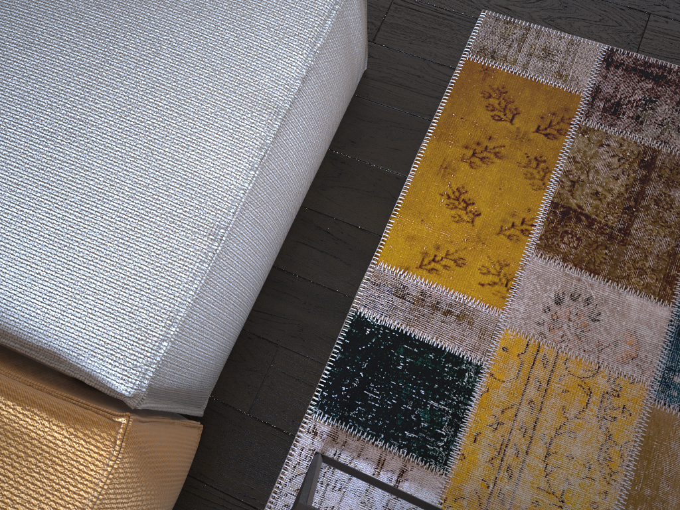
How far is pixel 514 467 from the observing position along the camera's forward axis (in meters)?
1.10

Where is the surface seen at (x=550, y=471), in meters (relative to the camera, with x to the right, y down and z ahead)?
(0.39, 0.40, 1.10)

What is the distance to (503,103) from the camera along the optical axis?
4.38 feet

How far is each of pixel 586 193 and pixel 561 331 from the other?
0.31 meters

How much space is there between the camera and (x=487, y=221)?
1254 millimetres

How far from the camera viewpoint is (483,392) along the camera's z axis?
1.15 meters

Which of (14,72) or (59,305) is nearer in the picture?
(59,305)

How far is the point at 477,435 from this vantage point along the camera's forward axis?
1.13 m

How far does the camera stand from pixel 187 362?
96 centimetres

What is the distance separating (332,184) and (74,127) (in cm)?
55

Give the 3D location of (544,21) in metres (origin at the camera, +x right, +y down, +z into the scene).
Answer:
(0.49, -0.57, 1.40)

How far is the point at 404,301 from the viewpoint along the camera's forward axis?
3.99 ft

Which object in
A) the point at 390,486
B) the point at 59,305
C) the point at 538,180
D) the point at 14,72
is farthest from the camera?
the point at 538,180

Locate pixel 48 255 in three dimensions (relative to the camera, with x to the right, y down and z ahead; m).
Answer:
(-0.45, -0.01, 0.91)

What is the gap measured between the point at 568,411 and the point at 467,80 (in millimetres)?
755

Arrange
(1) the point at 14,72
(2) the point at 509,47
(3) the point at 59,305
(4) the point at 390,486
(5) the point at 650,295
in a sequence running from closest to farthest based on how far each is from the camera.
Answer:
(3) the point at 59,305 < (1) the point at 14,72 < (4) the point at 390,486 < (5) the point at 650,295 < (2) the point at 509,47

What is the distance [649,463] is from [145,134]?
1068 millimetres

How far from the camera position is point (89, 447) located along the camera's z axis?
0.83 metres

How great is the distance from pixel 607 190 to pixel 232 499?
0.99 meters

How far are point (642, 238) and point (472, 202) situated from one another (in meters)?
0.35

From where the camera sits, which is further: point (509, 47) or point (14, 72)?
point (509, 47)

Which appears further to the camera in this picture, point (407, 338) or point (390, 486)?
point (407, 338)

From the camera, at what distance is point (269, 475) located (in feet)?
3.75
